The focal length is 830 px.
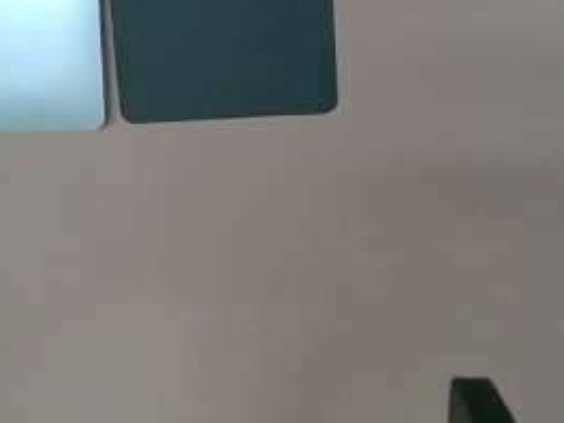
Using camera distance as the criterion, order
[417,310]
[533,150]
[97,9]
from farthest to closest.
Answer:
1. [417,310]
2. [533,150]
3. [97,9]

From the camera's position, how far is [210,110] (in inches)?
24.39

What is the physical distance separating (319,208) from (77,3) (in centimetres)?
23.8

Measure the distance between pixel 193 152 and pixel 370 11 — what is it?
17.0 cm

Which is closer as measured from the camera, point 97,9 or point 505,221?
point 97,9

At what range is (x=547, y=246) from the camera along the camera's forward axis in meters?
0.65

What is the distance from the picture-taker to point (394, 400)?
0.70 m

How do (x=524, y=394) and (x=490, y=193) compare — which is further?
(x=524, y=394)

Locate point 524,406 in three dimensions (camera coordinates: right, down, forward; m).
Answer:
(0.195, 0.156, 0.697)

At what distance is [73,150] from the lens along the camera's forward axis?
62.9 centimetres

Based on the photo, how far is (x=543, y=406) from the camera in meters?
0.70

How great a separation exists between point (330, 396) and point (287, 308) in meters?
0.08

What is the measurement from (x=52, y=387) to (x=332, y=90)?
0.33 metres

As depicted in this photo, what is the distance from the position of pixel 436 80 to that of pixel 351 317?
0.20 m

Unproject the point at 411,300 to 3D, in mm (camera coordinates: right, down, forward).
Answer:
(101, 68, 668)

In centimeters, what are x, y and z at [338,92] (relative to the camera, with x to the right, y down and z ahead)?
(4.2, -8.9, 61.5)

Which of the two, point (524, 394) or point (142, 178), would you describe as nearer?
point (142, 178)

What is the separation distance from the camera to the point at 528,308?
670 millimetres

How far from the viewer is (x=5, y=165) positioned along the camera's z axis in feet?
2.08

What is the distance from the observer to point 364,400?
69.6 cm

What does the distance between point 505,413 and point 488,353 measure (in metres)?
0.56

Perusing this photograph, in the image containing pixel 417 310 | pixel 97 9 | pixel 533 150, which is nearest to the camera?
pixel 97 9

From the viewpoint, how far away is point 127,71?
61.0 cm
